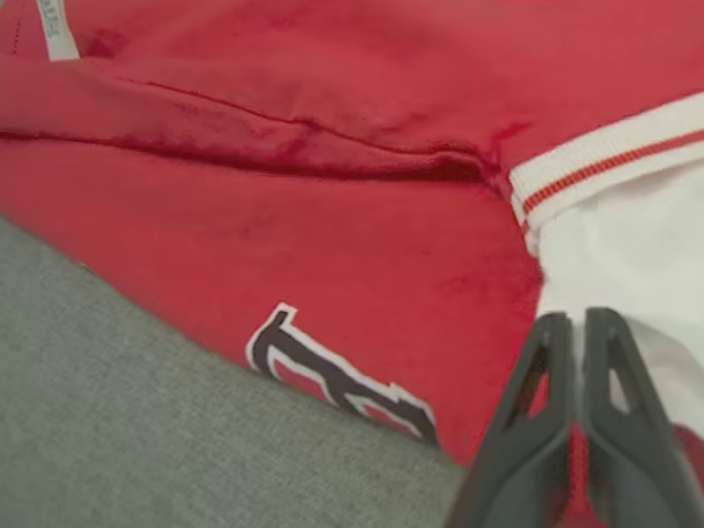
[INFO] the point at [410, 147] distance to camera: 17cm
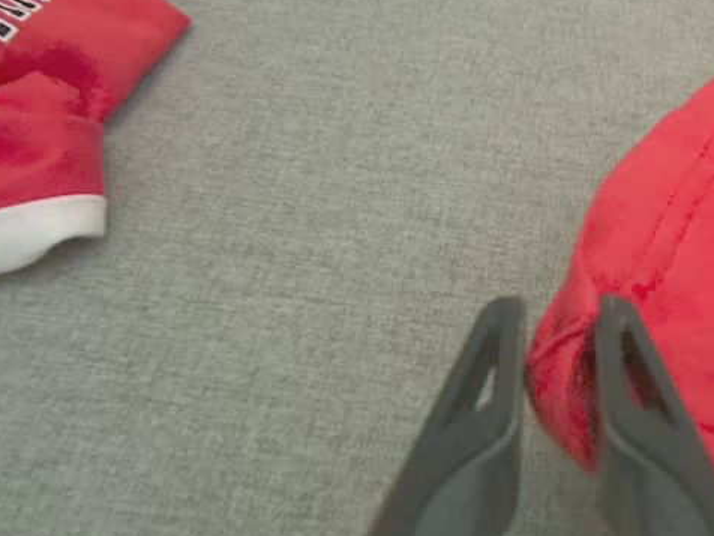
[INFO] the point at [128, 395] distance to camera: 16cm
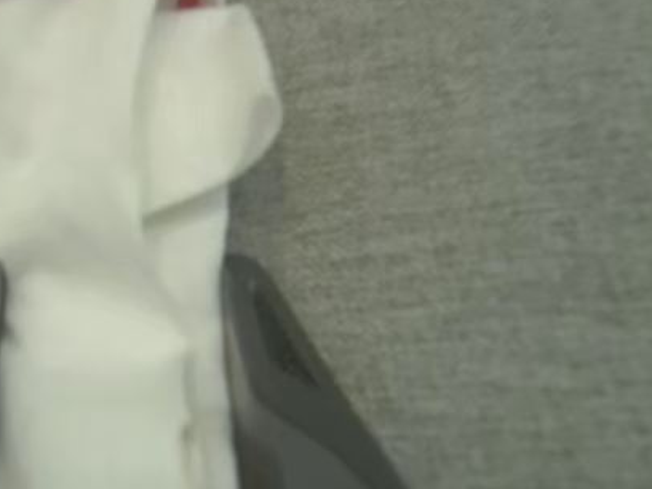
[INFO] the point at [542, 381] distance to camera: 9cm
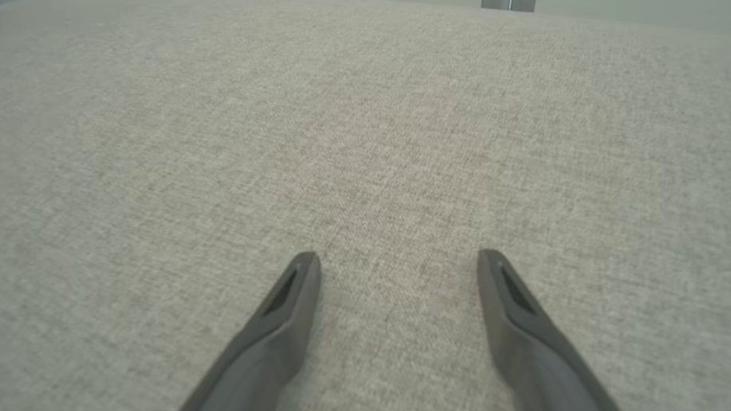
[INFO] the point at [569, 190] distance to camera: 12cm
